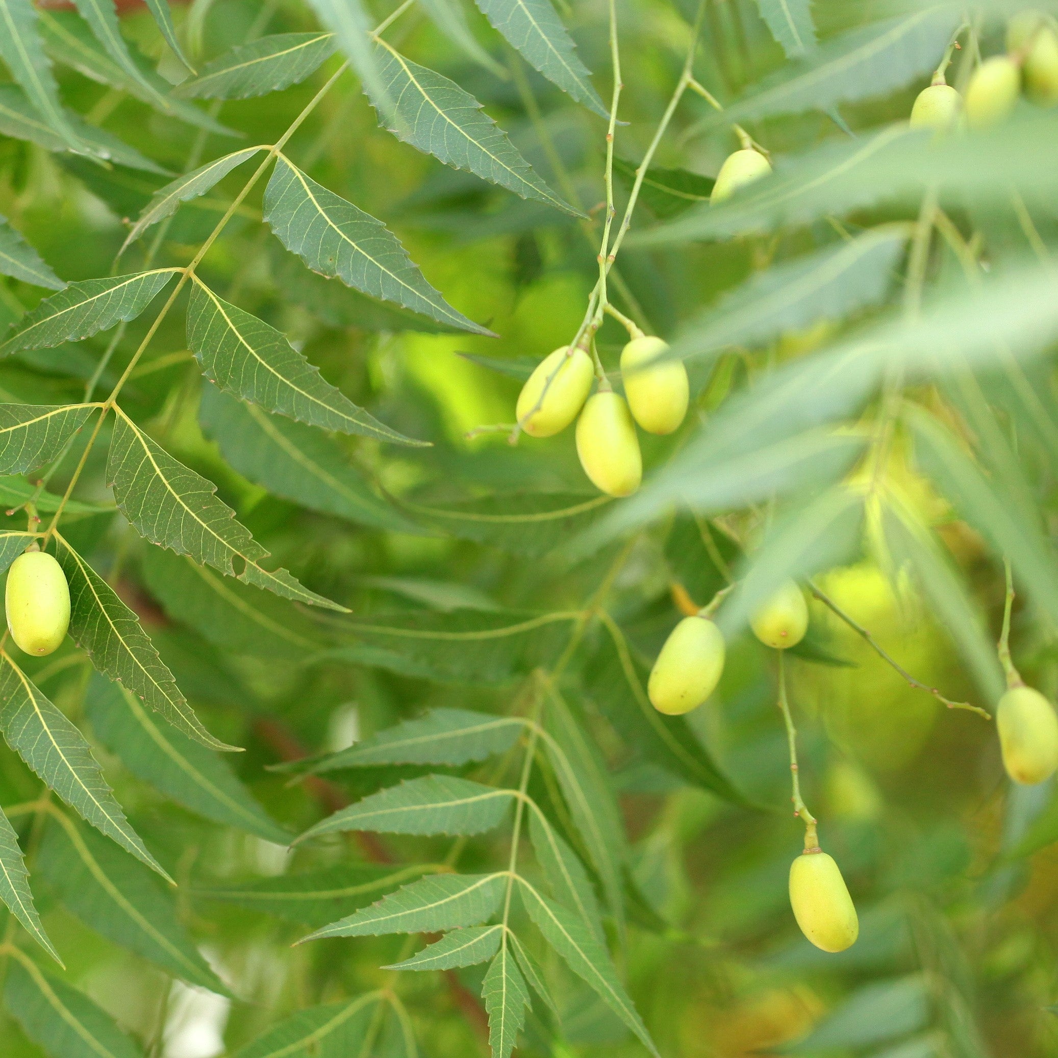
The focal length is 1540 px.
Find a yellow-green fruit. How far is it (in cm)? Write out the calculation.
Pixel: (822, 903)
Edges: (804, 853), (840, 950)
Apparent size = sqrt((840 - 804)^2 + (950 - 853)^2) = 103 px
Actual size ≈ 1.7 cm
Depth = focal length * actual size / apparent size = 1540 * 1.7 / 103 = 25.4 cm
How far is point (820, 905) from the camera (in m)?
0.253
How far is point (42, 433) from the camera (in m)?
0.261
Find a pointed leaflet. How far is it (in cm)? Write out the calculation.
Pixel: (319, 891)
Edges: (196, 895), (446, 870)
Apparent size = sqrt((446 - 196)^2 + (895 - 870)^2) = 251 px
Actual size ≈ 4.9 cm
Depth = focal length * actual size / apparent size = 1540 * 4.9 / 251 = 30.1 cm
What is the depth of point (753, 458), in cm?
20.3
